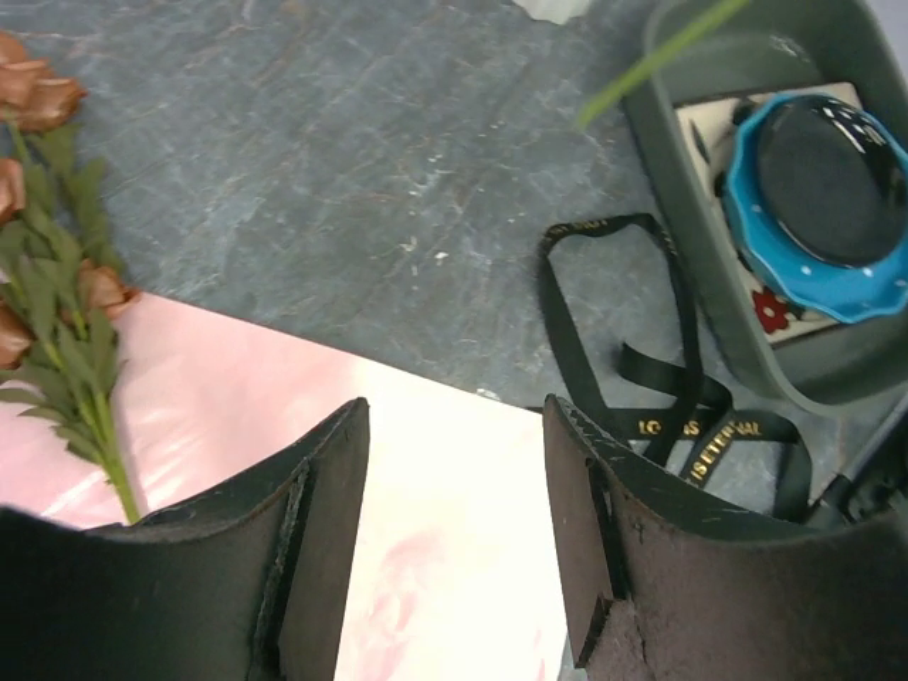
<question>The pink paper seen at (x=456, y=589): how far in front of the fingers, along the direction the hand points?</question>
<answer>Roughly 2.9 centimeters.</answer>
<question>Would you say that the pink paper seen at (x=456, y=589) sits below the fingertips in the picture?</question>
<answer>Yes.</answer>
